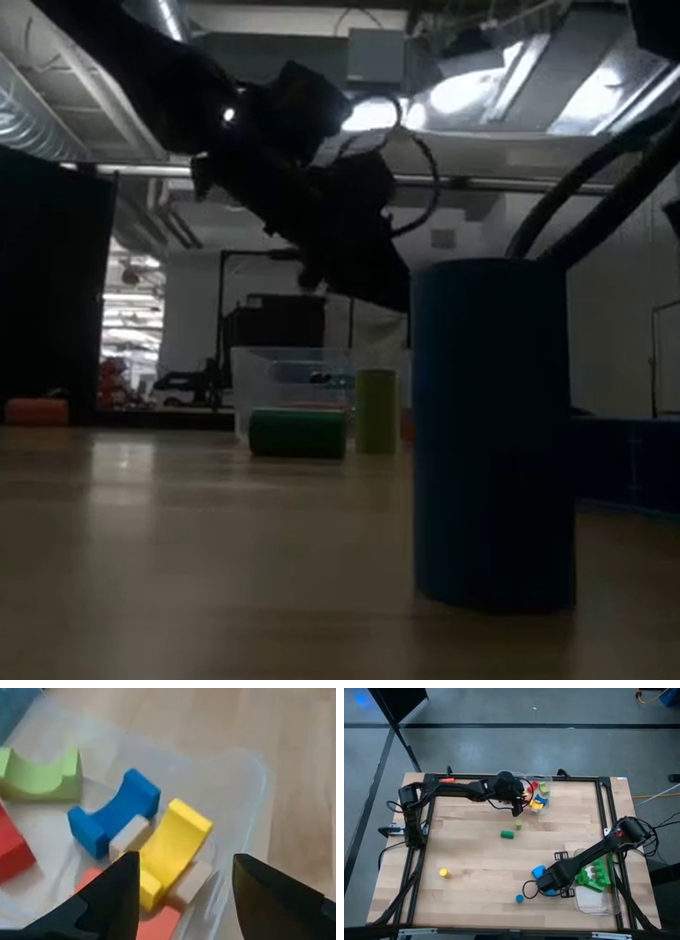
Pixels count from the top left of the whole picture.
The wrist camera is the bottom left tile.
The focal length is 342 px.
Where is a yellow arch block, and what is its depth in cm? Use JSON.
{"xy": [172, 845], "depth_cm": 21.4}
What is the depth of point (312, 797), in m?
0.290
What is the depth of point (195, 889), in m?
0.201
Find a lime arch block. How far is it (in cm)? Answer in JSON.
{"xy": [36, 774], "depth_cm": 26.0}
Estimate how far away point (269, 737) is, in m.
0.329
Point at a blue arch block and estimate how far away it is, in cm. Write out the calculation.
Pixel: (112, 811)
Edge pixels: (77, 841), (151, 782)
Apparent size = √((151 - 77)² + (841 - 782)²) = 95 px
Actual size ≈ 6.6 cm
Distance = focal length × actual size / apparent size = 342 × 6.6 / 95 = 23.8 cm
